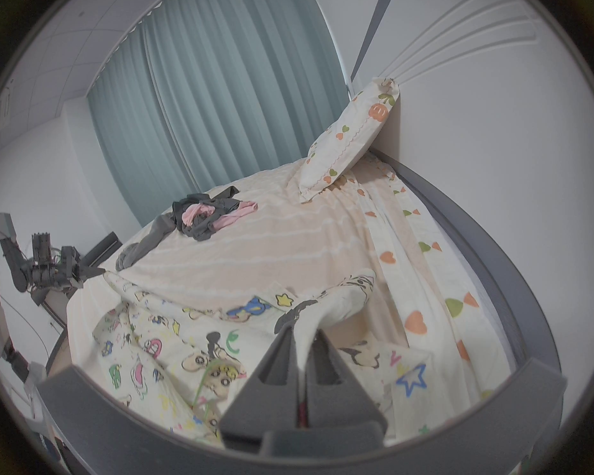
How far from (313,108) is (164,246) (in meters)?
1.43

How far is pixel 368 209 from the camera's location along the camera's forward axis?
0.30 meters

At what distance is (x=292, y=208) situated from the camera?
17.25 inches

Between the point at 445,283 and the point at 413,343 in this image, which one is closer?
the point at 413,343

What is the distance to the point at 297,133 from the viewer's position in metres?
1.28

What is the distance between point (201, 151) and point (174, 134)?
1.238 ft

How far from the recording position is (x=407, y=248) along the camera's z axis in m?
0.21

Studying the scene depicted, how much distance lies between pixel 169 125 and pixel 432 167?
2.11 metres

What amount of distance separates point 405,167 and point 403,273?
1.204 feet

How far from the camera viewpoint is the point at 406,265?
0.594 feet

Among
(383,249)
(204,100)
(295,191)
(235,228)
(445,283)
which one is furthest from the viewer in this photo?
(204,100)

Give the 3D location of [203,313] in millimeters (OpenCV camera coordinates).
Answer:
(-121, 98, 185)

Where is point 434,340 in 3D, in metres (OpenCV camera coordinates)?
(0.121, 0.091, 0.105)

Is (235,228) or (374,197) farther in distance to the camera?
(235,228)

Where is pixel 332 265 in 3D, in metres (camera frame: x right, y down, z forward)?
(0.049, 0.039, 0.227)

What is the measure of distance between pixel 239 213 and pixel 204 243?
151mm

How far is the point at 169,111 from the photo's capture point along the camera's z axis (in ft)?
3.71

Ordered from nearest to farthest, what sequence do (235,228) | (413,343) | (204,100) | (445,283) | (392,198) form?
(413,343), (445,283), (392,198), (235,228), (204,100)

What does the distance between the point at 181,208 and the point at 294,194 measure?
45.7cm

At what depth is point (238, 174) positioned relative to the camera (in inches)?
59.43

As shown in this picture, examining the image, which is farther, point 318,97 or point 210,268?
point 318,97

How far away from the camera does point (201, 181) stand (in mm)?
1582

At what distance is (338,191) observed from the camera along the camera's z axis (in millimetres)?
436
